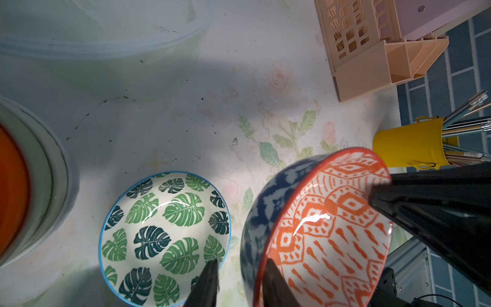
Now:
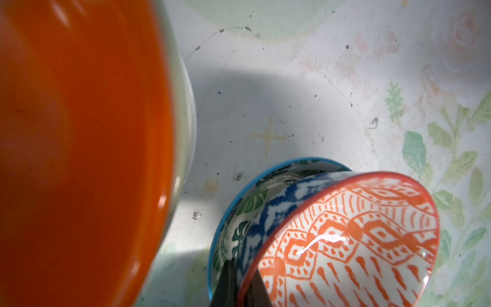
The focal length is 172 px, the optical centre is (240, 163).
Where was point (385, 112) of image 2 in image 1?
[241, 133]
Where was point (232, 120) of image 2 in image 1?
[123, 157]
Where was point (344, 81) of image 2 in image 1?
[206, 119]
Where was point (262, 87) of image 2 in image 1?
[144, 131]
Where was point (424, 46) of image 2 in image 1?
[255, 91]
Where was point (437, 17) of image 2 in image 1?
[257, 75]
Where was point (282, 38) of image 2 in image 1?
[154, 100]
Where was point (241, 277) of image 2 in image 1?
on the gripper
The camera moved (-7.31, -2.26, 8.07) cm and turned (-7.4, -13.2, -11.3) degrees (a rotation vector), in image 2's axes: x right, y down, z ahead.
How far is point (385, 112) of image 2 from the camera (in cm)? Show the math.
Match in image 1: (241, 133)
Lens distortion: small
Without the rotation = (241, 133) rotated by (7.4, 13.2, 11.3) degrees = (291, 113)
Disparity in x = 291 − 385 = -94 px
Pixels from centre = 291 − 240 = 51 px
Depth = (focal length × move right − pixels from centre × move ahead) / disparity = (172 × (-7.31) − 51 × 8.07) / (-94) = (-1257.32 − 411.57) / (-94) = -1668.89 / (-94) = 17.8 cm
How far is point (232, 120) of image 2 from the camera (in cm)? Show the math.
Match in image 1: (123, 157)
Lens distortion: small
Without the rotation = (123, 157) rotated by (7.4, 13.2, 11.3) degrees = (177, 119)
Disparity in x = 177 − 232 = -55 px
Pixels from centre = 177 − 240 = -63 px
Depth = (focal length × move right − pixels from centre × move ahead) / disparity = (172 × (-7.31) − (-63) × 8.07) / (-55) = (-1257.32 − (-508.41)) / (-55) = -748.91 / (-55) = 13.6 cm
